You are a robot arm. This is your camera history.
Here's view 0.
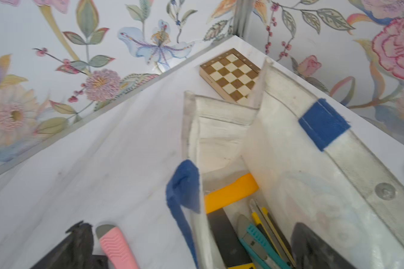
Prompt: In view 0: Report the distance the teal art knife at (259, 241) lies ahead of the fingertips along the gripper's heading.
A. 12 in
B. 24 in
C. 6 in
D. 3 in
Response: C

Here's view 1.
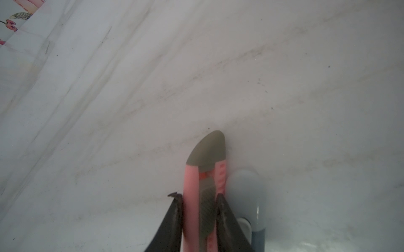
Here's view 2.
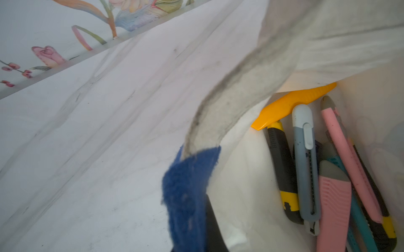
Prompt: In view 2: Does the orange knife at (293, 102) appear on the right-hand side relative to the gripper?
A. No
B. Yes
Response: B

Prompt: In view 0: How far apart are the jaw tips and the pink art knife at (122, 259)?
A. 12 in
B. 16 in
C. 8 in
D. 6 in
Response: A

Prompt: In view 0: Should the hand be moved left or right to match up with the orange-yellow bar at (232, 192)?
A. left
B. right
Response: B

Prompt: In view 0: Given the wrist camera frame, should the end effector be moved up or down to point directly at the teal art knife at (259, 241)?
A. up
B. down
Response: B

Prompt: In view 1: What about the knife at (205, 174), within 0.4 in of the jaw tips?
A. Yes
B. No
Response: B

